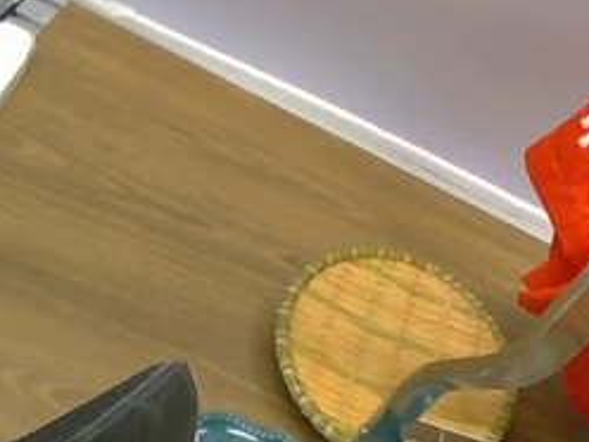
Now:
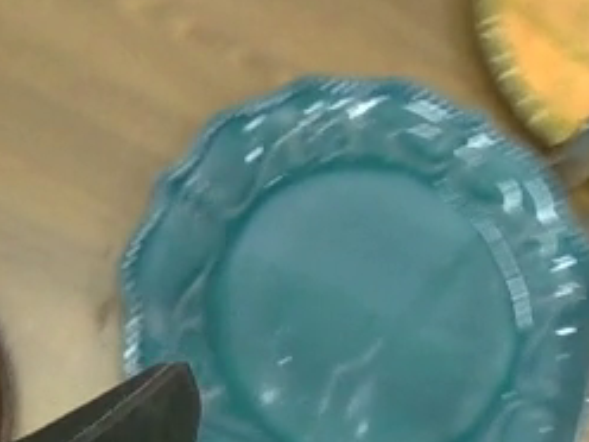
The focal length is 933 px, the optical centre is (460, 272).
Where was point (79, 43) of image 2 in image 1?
out of view
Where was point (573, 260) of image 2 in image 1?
out of view
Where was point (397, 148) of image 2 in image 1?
out of view
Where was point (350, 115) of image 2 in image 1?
out of view
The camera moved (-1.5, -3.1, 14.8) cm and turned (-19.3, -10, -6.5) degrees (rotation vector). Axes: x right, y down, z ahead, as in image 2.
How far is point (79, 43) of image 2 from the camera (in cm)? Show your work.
Same point in image 1: out of view, so can't triangulate
Estimated depth ≈ 39.3 cm
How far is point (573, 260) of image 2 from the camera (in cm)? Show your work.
Same point in image 1: out of view, so can't triangulate
Estimated depth ≈ 42.4 cm
